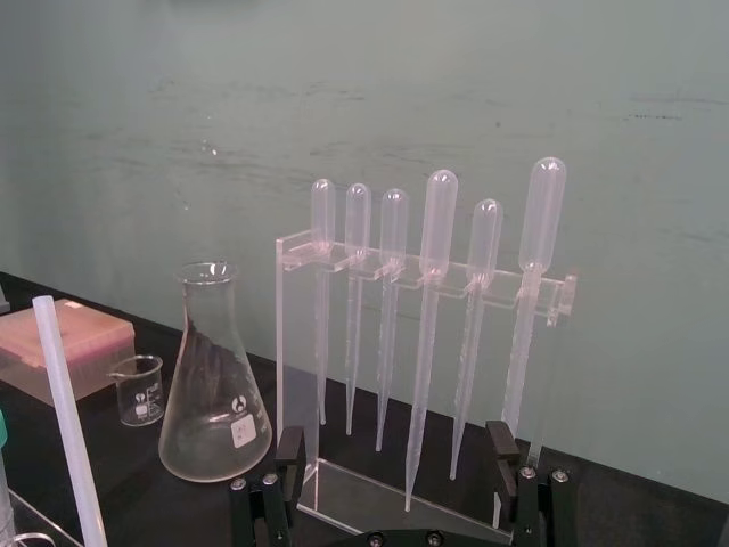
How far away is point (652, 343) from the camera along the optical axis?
0.557 metres

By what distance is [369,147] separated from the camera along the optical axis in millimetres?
665

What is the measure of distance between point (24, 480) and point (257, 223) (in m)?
0.542

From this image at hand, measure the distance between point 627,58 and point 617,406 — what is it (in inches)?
16.94

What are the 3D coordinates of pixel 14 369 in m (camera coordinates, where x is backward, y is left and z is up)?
(-0.410, 0.327, -0.082)

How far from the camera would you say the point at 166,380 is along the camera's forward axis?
0.459m

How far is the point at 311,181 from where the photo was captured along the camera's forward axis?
728 mm

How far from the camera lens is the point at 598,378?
59.9 centimetres

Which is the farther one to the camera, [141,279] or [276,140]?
[141,279]

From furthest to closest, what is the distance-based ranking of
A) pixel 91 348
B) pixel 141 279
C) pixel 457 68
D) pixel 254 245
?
pixel 141 279, pixel 254 245, pixel 457 68, pixel 91 348

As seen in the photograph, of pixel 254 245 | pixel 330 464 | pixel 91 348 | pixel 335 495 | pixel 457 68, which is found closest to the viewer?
pixel 335 495

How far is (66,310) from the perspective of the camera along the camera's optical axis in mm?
464

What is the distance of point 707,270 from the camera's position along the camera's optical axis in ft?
1.671

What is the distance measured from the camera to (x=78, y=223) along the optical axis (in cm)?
106.3

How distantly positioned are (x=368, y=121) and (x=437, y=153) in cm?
11.7

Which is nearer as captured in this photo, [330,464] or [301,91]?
[330,464]

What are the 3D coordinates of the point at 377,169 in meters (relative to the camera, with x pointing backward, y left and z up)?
(-0.669, -0.013, 0.166)

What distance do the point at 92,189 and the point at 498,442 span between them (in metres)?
1.104

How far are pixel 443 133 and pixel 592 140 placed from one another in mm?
186

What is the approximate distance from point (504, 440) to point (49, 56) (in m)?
1.196

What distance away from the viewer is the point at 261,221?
79.9 centimetres

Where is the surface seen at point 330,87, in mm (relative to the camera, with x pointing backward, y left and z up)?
(-667, 57, 289)

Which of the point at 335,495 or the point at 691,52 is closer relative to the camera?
the point at 335,495
